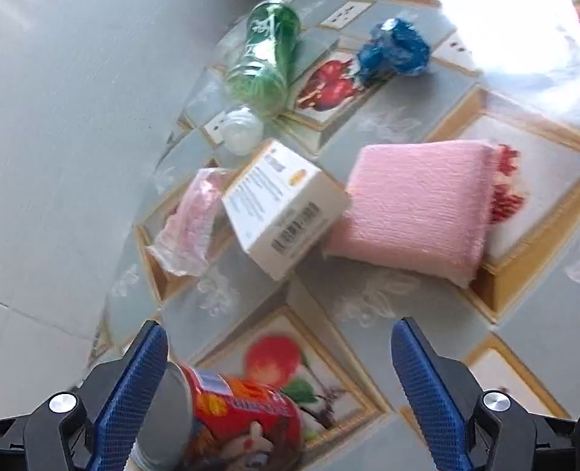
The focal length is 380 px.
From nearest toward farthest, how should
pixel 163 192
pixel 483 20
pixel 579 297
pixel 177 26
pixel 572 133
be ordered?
1. pixel 579 297
2. pixel 572 133
3. pixel 483 20
4. pixel 163 192
5. pixel 177 26

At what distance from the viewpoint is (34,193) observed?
0.384 meters

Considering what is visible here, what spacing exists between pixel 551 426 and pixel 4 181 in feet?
1.655

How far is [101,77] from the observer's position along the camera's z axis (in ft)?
1.555

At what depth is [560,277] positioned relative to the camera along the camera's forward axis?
173 mm

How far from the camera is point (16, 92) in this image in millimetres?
366

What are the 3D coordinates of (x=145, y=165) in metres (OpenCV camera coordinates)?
(-0.212, -0.103, 0.522)

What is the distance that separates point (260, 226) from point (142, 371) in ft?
0.551

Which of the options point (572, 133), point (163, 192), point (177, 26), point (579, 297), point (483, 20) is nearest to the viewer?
point (579, 297)

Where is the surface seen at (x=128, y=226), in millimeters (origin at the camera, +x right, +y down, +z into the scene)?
(-221, -12, 487)

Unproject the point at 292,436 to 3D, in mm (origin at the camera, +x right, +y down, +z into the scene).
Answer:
(2, 128, 218)

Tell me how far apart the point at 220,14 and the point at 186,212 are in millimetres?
557

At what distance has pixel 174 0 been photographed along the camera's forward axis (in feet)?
1.973

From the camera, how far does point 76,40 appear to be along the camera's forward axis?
439mm

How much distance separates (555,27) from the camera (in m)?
0.231

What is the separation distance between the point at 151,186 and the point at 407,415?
446mm

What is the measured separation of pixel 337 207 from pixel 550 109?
0.175 meters

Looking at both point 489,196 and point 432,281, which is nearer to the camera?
point 489,196

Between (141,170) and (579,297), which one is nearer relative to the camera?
(579,297)

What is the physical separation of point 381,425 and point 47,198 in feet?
1.425

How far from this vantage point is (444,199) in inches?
8.19

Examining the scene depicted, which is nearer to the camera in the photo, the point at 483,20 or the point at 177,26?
the point at 483,20

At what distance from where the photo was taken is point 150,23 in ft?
1.817
